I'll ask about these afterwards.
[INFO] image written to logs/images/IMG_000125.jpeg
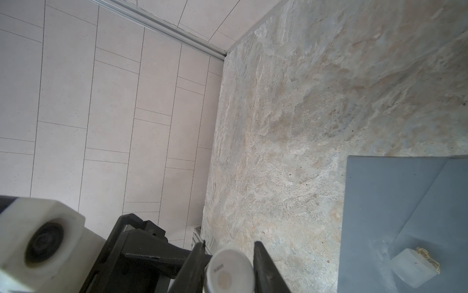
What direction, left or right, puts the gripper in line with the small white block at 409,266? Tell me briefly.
Easy: right.
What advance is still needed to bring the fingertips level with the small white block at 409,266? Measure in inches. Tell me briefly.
Estimated 1.6 inches.
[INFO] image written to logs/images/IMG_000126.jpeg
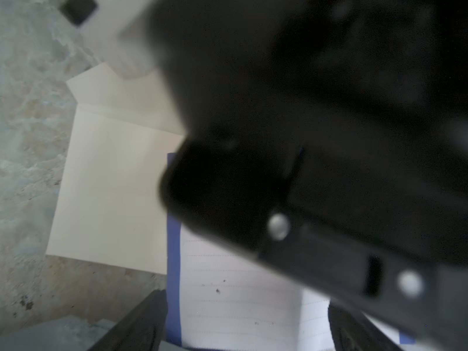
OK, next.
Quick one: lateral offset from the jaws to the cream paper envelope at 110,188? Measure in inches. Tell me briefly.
Something like 4.1 inches to the left.
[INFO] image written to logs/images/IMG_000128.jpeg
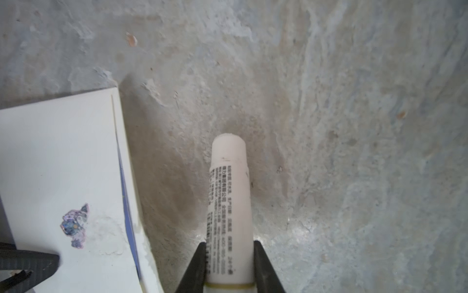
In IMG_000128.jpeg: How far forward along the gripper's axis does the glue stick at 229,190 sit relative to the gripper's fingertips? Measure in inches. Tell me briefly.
About 0.4 inches, forward only.
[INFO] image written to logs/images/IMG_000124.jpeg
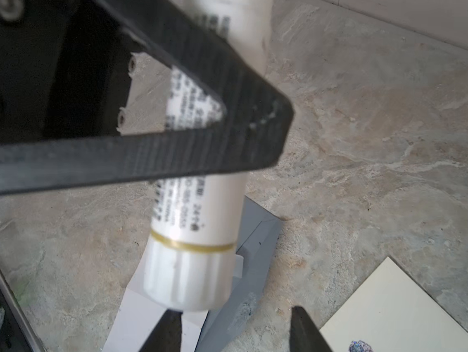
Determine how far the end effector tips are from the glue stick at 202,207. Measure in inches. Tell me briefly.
1.9 inches from the fingertips.
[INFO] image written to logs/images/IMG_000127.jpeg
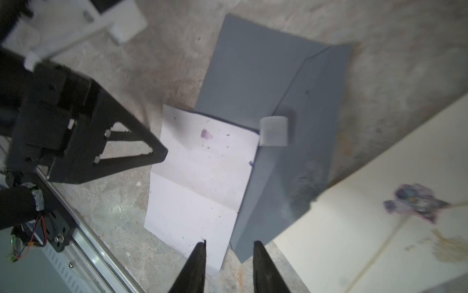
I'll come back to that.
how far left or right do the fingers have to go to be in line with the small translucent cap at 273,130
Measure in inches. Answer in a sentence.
My estimate is 2.0 inches to the right.
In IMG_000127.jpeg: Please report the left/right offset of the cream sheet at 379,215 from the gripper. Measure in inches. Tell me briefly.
5.5 inches to the right, roughly.
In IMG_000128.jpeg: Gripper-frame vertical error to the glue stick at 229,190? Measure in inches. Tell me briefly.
Target offset 1.3 inches up.
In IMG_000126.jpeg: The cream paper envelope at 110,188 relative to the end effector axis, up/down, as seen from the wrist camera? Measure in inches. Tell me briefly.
0.8 inches up.
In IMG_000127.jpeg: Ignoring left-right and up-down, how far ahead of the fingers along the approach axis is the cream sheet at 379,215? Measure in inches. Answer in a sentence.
It's 1.8 inches.
